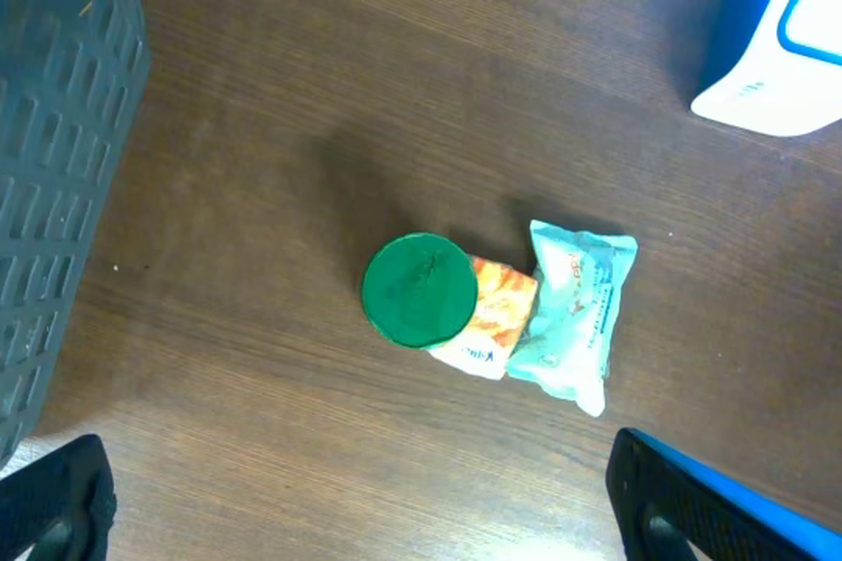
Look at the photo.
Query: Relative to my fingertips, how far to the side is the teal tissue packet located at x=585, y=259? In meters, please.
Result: 0.150 m to the right
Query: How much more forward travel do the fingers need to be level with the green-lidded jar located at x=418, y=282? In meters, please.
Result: around 0.186 m
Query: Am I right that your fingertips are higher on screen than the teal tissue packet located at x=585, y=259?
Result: no
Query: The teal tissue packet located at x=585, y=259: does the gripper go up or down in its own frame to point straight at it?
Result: down
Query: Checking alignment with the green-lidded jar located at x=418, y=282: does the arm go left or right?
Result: right
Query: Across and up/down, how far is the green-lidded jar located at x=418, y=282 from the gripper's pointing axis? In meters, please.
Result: 0.031 m to the right; 0.054 m down
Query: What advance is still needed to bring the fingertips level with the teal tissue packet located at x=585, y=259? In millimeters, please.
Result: around 243 mm
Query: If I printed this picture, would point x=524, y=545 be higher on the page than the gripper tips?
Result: no
